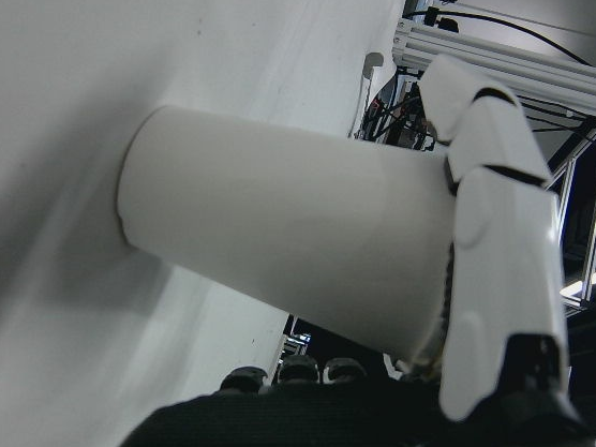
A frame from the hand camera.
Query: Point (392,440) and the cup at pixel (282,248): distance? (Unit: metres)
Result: 0.069 metres
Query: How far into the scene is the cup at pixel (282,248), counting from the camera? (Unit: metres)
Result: 0.144 metres
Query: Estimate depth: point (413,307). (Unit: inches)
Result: 5.2 inches
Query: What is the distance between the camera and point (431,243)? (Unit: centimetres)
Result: 13.0 centimetres
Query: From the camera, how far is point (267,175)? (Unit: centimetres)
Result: 14.8 centimetres
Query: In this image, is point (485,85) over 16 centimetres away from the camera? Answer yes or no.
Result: no
